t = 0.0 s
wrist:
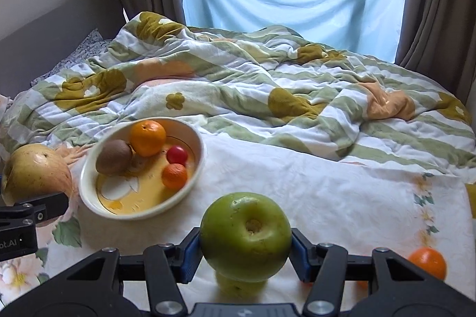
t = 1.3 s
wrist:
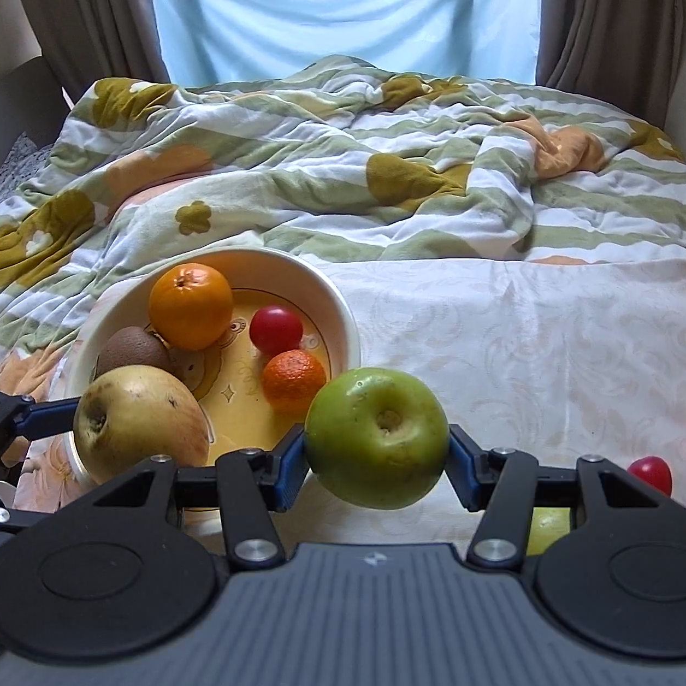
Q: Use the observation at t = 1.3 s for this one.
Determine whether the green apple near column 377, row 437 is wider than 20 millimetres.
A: Yes.
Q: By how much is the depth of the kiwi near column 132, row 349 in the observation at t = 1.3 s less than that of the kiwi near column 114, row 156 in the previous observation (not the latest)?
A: 126 millimetres.
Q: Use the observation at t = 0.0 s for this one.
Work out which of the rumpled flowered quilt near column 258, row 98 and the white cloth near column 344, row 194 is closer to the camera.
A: The white cloth.
